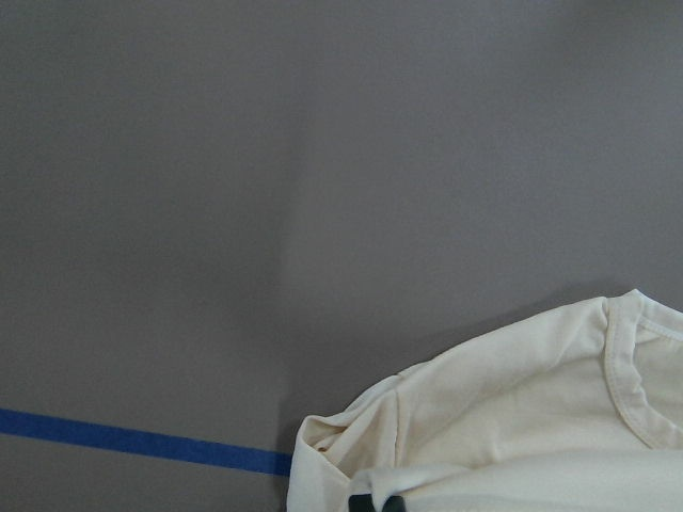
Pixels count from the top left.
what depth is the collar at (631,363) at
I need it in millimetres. 256 millimetres
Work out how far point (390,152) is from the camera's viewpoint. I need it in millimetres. 247 millimetres
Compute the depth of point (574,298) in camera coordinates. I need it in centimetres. 25.8 centimetres
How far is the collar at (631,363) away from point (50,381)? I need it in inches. 10.9 inches
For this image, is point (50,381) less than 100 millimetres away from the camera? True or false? false
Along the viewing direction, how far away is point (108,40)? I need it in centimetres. 22.6 centimetres
